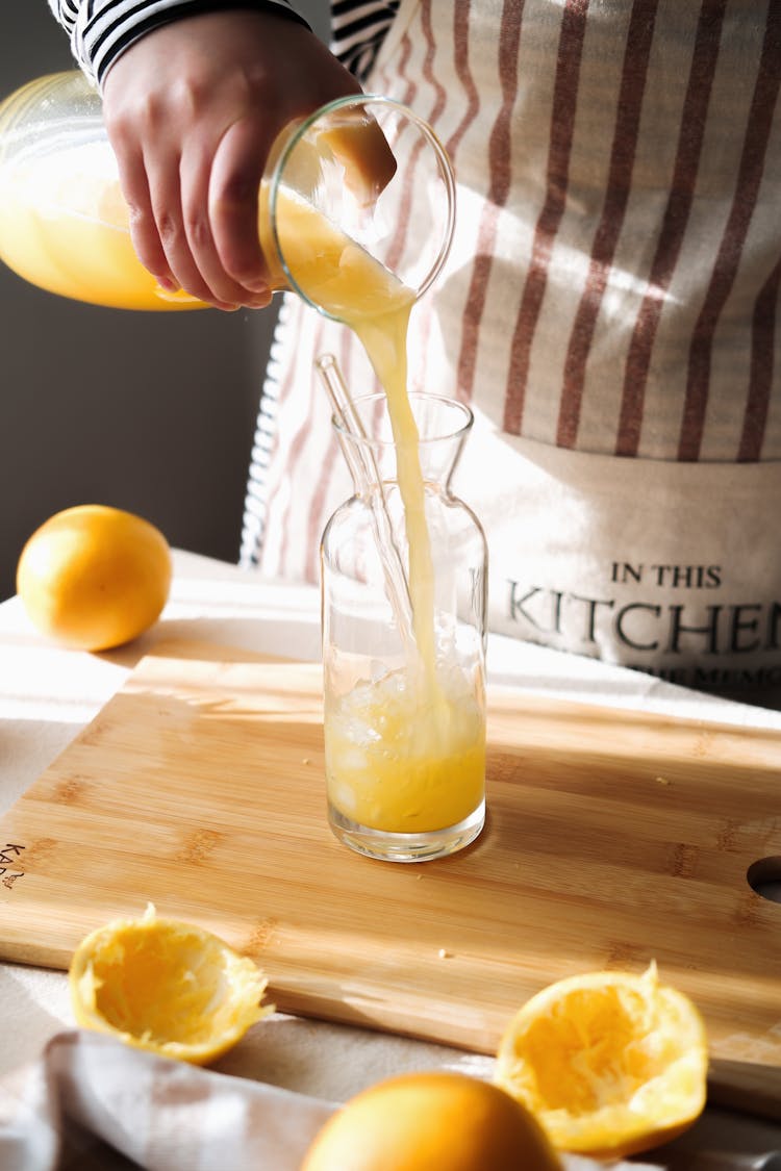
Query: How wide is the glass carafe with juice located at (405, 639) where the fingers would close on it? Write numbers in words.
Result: seven centimetres
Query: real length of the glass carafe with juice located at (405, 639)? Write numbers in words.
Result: twenty-one centimetres
